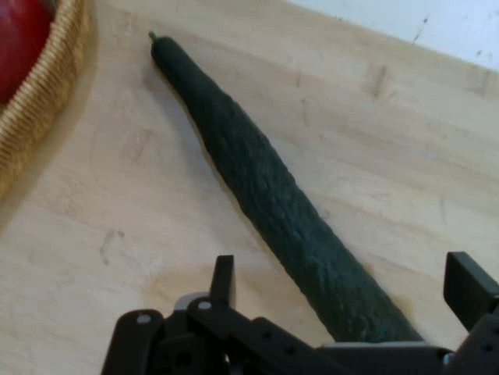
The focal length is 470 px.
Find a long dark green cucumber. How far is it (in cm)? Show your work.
Location: (269, 195)
Endpoints: (246, 217), (294, 180)
Apparent size = sqrt((294 - 246)^2 + (217 - 180)^2) = 61 px
True size ≈ 3.6 cm
Depth = focal length * true size / apparent size = 470 * 3.6 / 61 = 27.7 cm
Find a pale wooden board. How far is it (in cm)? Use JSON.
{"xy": [375, 164], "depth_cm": 30.4}
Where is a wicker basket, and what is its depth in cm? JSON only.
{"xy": [39, 117], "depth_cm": 26.7}
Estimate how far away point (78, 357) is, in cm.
28.8
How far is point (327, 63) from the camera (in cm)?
32.1
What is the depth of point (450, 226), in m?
0.29
